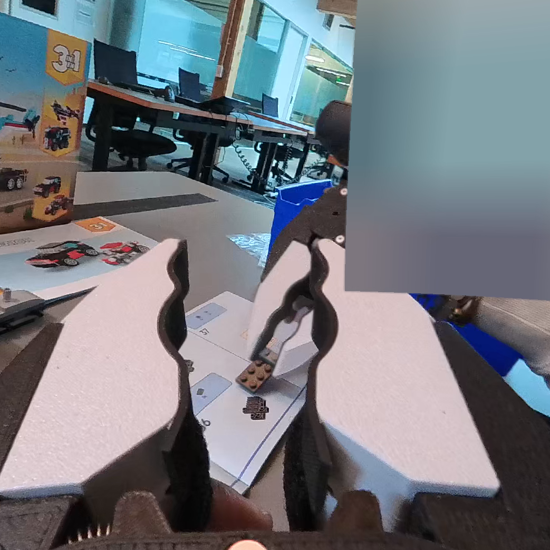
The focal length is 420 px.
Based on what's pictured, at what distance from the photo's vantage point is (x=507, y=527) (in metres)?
0.059

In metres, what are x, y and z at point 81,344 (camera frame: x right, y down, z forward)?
(-0.040, 0.014, 0.084)

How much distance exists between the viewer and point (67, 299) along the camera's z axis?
0.327 meters

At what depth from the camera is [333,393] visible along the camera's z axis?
3.03 inches

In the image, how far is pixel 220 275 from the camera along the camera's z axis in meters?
0.459

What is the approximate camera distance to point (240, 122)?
10.088 ft

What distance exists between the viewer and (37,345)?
84mm

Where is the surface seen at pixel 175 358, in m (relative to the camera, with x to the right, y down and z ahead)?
(-0.021, 0.017, 0.085)

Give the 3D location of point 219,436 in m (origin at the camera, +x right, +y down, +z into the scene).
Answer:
(-0.034, 0.092, 0.238)

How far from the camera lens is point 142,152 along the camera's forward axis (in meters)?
2.940

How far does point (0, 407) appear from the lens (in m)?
0.071

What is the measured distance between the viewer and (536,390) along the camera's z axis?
1.363ft

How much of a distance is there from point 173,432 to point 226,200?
0.771m
